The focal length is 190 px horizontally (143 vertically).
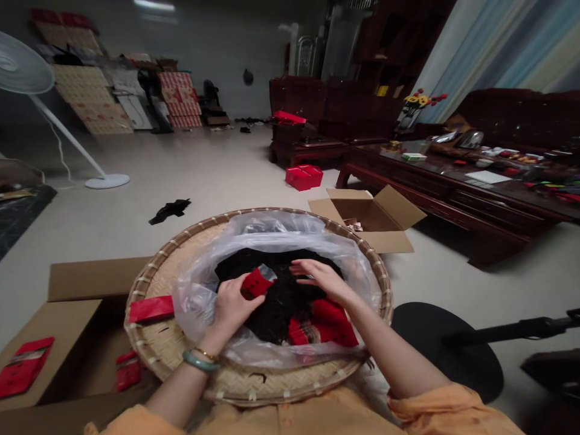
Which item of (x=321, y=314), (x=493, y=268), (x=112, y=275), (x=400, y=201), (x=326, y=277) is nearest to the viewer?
(x=326, y=277)

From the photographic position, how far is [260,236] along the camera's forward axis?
49.2 cm

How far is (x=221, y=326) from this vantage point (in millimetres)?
339

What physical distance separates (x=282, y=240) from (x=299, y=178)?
1.42 meters

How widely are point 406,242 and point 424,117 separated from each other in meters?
2.87

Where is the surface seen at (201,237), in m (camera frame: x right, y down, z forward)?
(-0.338, 0.101, 0.708)

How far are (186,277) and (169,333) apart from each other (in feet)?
0.63

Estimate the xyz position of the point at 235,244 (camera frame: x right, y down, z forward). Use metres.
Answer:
(-0.131, 0.085, 0.445)

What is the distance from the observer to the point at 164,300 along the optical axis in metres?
0.47

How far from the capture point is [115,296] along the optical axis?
61.7cm

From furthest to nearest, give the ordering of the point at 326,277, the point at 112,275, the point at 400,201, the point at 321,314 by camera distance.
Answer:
1. the point at 400,201
2. the point at 112,275
3. the point at 321,314
4. the point at 326,277

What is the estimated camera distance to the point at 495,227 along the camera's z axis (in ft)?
3.60

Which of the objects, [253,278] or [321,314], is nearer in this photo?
[253,278]

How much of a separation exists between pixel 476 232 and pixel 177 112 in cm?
564.8

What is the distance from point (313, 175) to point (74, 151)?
208.2 centimetres

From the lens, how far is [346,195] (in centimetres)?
132.2

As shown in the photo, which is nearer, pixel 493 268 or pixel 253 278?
pixel 253 278

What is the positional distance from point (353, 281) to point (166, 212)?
1429mm

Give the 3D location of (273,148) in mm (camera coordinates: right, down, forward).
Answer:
(-203, -1121, 2292)

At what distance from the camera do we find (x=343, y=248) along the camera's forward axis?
547mm

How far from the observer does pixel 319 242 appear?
521 mm

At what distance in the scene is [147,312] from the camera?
0.43 metres
